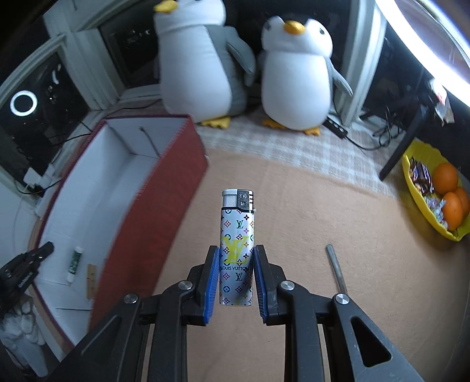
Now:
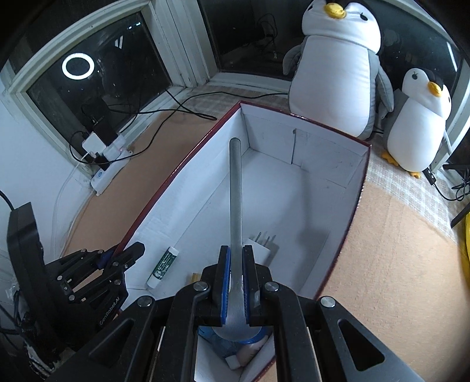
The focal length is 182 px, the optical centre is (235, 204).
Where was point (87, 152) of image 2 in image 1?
[27, 184]
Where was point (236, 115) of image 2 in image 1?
[104, 130]
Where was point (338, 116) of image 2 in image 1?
[194, 101]
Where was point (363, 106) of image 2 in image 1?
[219, 81]
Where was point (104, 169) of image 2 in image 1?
[42, 196]
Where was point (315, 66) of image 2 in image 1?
[167, 63]
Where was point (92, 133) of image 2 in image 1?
[30, 167]
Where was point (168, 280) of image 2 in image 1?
[79, 274]
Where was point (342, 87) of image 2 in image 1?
[189, 73]
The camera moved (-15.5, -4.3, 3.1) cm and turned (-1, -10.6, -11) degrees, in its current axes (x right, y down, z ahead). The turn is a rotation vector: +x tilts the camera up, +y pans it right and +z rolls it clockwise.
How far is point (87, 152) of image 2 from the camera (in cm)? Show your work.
Match in image 1: (27, 184)
Lens distortion: too large to triangulate
Depth by eye ~ 31.0 cm
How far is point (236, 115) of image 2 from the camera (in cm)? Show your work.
Match in image 1: (104, 130)
Lens distortion: too large to triangulate
Depth by eye ~ 23.8 cm
